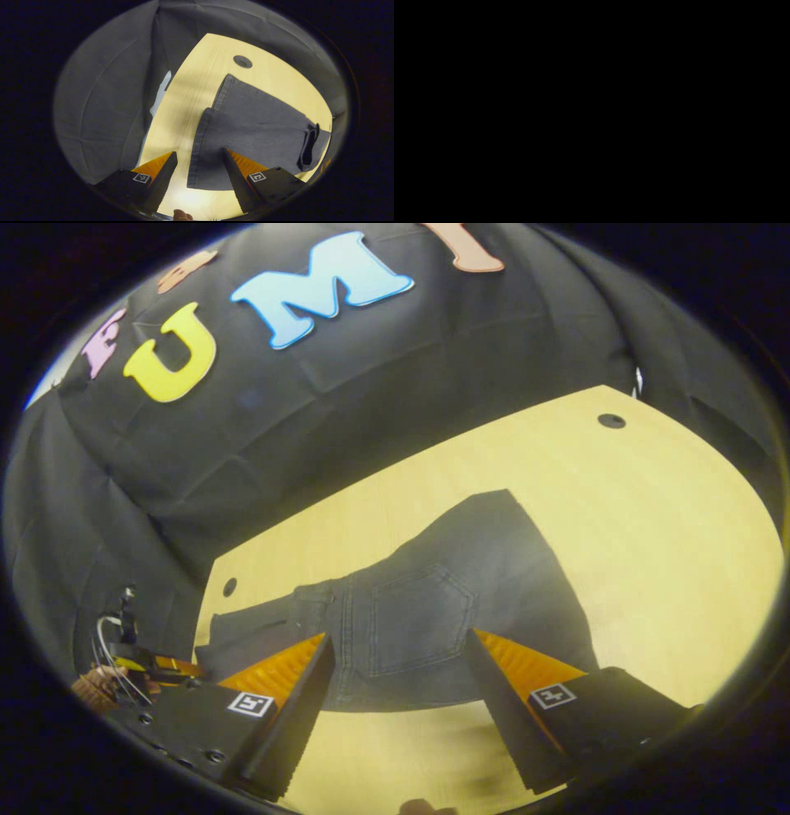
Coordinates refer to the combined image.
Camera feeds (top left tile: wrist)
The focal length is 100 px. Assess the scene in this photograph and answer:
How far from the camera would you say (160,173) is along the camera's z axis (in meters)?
0.078

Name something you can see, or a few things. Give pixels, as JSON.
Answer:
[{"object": "pale wood table", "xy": [197, 86]}]

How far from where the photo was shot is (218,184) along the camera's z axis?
132 millimetres

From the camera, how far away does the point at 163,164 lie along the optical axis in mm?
97

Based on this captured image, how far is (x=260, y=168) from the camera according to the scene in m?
0.074
